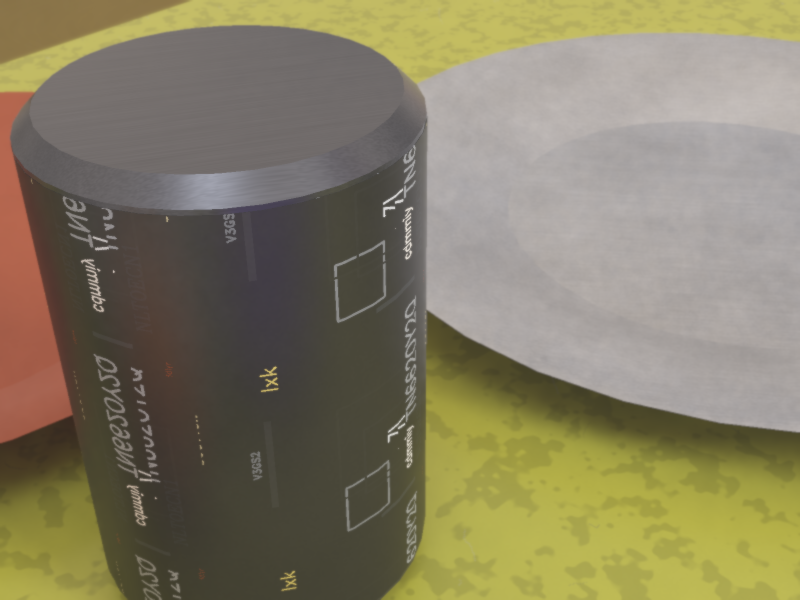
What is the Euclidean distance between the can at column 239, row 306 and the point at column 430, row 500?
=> 4.1 inches
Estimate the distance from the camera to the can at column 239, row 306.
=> 7.0 inches
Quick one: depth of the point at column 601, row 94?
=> 17.3 inches
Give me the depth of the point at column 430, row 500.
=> 10.4 inches
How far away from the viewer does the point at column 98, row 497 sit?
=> 8.7 inches
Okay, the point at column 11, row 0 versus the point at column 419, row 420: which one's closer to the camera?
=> The point at column 419, row 420
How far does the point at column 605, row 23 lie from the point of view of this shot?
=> 21.1 inches
